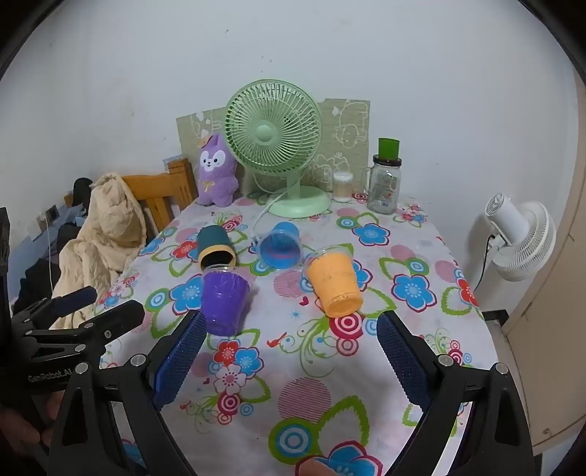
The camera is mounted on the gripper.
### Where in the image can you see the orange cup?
(x=335, y=284)

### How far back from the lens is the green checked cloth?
I can't tell, because I don't see any green checked cloth.

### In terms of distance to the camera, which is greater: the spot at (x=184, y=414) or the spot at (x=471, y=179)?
The spot at (x=471, y=179)

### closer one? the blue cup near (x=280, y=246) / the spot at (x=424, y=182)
The blue cup near (x=280, y=246)

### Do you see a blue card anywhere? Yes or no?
No

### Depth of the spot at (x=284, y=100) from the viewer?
36 centimetres

